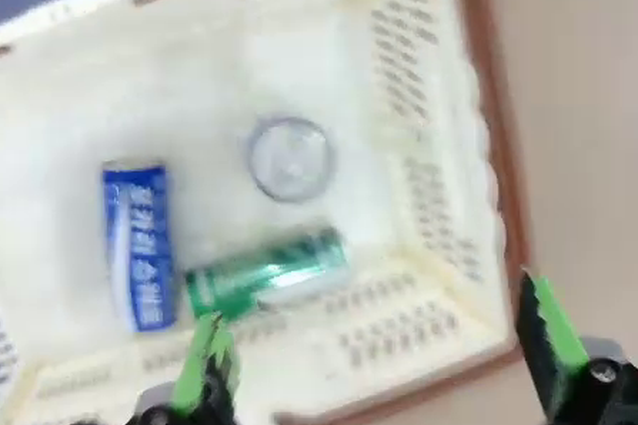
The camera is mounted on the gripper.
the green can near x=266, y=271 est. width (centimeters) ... 4.6
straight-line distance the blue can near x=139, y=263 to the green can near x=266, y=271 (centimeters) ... 9.9
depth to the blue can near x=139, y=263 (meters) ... 0.367
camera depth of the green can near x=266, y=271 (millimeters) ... 395
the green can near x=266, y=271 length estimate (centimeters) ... 12.7
